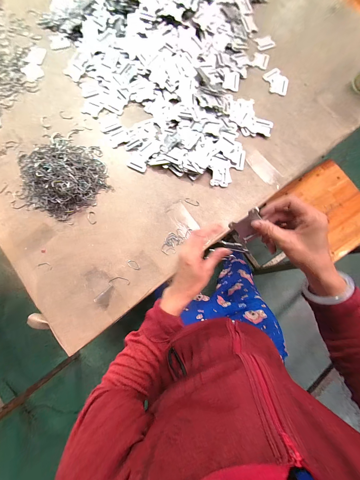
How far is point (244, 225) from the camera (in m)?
0.288
